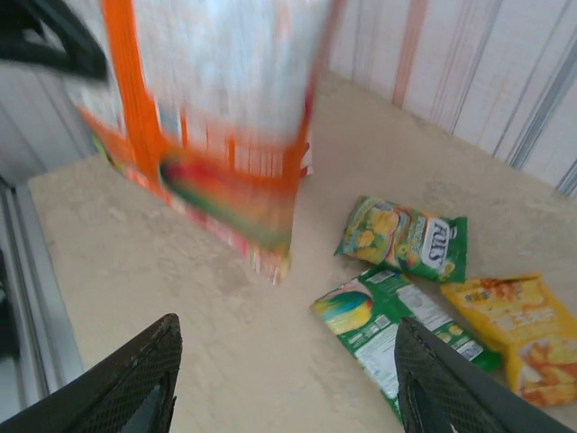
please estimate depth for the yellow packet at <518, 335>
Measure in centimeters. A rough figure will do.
approximately 39 cm
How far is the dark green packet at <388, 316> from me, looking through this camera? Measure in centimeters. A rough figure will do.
approximately 40 cm
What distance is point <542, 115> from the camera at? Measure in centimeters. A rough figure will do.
approximately 54 cm
